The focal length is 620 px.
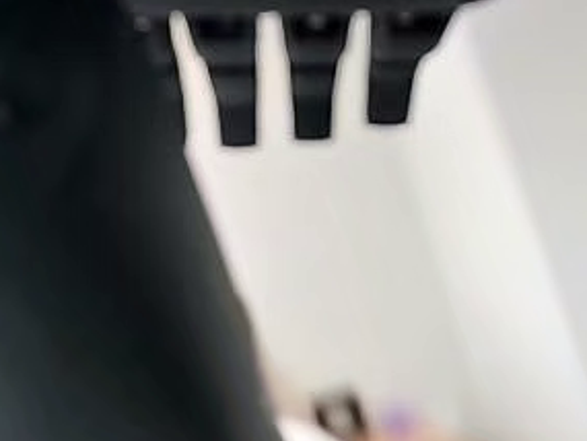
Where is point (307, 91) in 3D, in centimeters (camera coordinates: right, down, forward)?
(0.4, -3.2, 15.1)

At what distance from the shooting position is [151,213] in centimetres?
7.3

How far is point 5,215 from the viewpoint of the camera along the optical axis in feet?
0.21

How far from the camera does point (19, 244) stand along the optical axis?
0.07 meters

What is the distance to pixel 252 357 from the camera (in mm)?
90

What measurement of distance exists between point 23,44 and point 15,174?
0.01m

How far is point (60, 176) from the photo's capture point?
6.6 centimetres

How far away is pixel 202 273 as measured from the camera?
0.08m

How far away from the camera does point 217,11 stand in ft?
0.28

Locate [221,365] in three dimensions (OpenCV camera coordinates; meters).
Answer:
(-0.009, 0.019, 0.084)

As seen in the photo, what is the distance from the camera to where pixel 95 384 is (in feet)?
0.24

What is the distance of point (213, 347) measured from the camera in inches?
3.25

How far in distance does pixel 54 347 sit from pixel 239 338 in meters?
0.03

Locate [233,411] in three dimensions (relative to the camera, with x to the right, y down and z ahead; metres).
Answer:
(-0.008, 0.025, 0.086)
